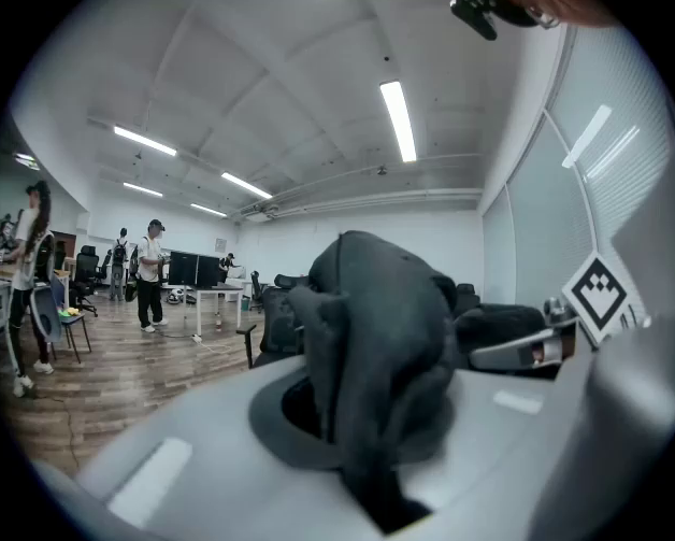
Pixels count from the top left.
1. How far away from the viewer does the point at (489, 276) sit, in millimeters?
2031 mm, roughly.
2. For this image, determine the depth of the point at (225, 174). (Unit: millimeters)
Estimated at 2519 mm.
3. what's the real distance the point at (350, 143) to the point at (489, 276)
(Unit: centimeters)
354.2 cm
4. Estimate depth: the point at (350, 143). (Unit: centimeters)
276.4 cm from the camera.
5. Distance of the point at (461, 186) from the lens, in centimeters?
Approximately 251.9 cm.
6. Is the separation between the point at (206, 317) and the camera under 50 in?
No.
